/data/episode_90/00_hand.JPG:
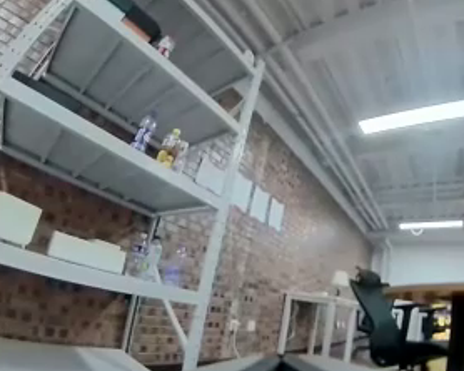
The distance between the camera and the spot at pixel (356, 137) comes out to 3.0 m.
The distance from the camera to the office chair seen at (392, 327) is 1.3 m.
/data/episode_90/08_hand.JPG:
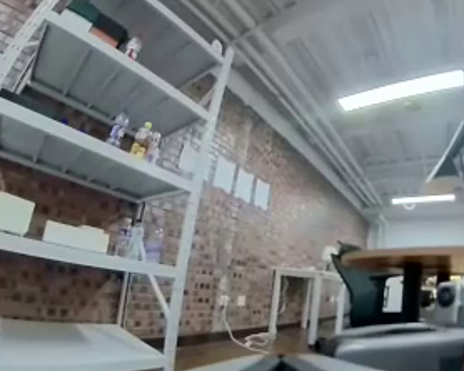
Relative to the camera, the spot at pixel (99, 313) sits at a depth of 1.3 m.
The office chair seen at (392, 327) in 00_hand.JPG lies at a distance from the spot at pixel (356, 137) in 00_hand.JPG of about 2.3 m.
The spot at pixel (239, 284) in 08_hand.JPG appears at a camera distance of 2.1 m.
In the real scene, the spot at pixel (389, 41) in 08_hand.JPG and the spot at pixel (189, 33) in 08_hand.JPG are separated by 1.9 m, point to point.
